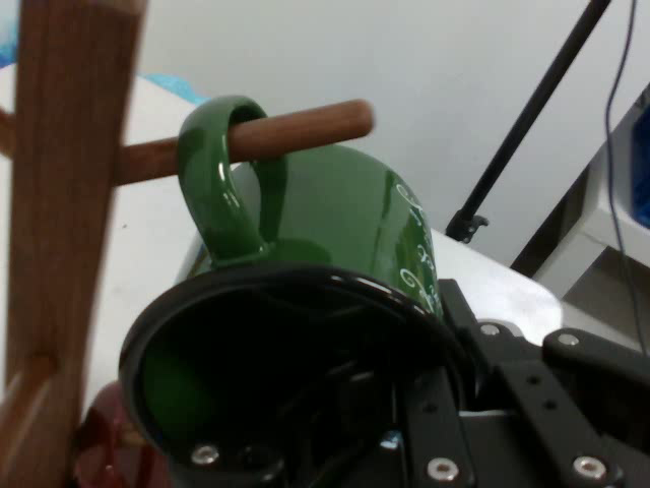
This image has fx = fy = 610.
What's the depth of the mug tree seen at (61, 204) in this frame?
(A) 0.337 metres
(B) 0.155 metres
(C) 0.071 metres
(B)
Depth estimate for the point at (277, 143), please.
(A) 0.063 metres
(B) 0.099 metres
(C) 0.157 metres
(C)
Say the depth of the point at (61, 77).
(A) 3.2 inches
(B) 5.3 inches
(B)
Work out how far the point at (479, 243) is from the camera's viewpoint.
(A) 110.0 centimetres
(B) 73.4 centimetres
(A)
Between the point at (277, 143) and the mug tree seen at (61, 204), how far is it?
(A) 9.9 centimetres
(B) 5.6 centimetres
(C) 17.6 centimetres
(B)
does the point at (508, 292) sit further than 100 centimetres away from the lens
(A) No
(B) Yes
(A)
